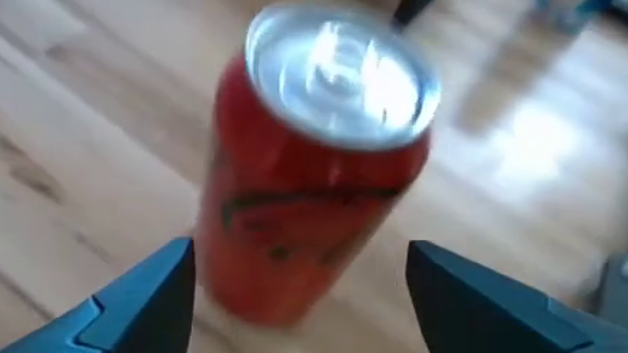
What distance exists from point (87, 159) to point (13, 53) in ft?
0.29

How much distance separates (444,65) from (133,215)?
0.805 feet

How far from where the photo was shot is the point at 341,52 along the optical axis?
0.418ft

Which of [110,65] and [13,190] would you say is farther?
[110,65]

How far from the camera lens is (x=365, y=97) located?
0.12m

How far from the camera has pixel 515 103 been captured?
342mm

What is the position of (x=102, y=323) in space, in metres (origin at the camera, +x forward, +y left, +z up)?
(0.061, 0.029, -0.020)

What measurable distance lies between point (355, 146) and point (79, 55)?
8.79 inches

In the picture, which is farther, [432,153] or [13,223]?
[432,153]

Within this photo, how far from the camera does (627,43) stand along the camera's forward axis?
437 mm

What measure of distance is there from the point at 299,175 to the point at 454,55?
280 mm

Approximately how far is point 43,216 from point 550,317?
0.675ft

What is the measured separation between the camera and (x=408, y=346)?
0.704 feet

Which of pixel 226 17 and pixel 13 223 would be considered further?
pixel 226 17

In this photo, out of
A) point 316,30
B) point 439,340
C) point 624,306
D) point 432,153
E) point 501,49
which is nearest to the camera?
point 439,340

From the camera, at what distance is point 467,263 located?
0.09m

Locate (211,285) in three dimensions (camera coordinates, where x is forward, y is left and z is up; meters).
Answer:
(0.190, 0.043, -0.045)

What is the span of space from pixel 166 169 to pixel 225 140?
0.12 m

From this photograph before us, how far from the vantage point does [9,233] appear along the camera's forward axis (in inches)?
7.59

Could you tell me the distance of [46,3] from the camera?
0.28 meters

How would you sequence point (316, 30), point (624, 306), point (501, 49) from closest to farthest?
point (316, 30), point (624, 306), point (501, 49)

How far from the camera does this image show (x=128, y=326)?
2.43 inches

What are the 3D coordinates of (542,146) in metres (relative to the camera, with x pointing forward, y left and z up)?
(0.321, -0.150, 0.020)
